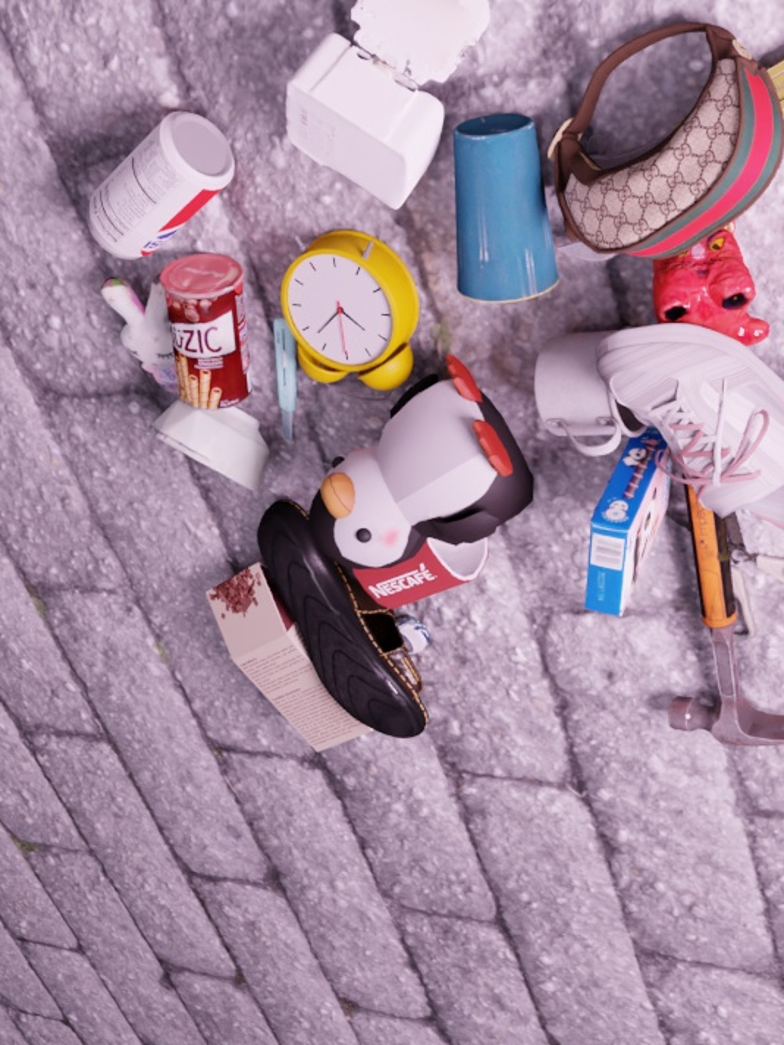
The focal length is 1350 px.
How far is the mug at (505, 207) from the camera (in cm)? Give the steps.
Endpoints: (501, 113), (509, 302)
True size ~ 13.9 cm
Size in the image = sqrt((509 - 501)**2 + (302 - 113)**2) = 189 px
Depth = focal length * true size / size in the image = 1350 * 13.9 / 189 = 99.3 cm
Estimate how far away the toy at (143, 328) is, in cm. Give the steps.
Endpoints: (122, 280), (169, 390)
True size ~ 11.1 cm
Size in the image = sqrt((169 - 122)**2 + (390 - 280)**2) = 120 px
Depth = focal length * true size / size in the image = 1350 * 11.1 / 120 = 124.9 cm
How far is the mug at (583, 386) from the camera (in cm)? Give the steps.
Endpoints: (563, 334), (603, 455)
True size ~ 9.8 cm
Size in the image = sqrt((603 - 563)**2 + (455 - 334)**2) = 127 px
Depth = focal length * true size / size in the image = 1350 * 9.8 / 127 = 104.2 cm
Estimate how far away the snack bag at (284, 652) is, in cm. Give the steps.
Endpoints: (226, 579), (337, 746)
True size ~ 20.9 cm
Size in the image = sqrt((337 - 226)**2 + (746 - 579)**2) = 201 px
Depth = focal length * true size / size in the image = 1350 * 20.9 / 201 = 140.4 cm
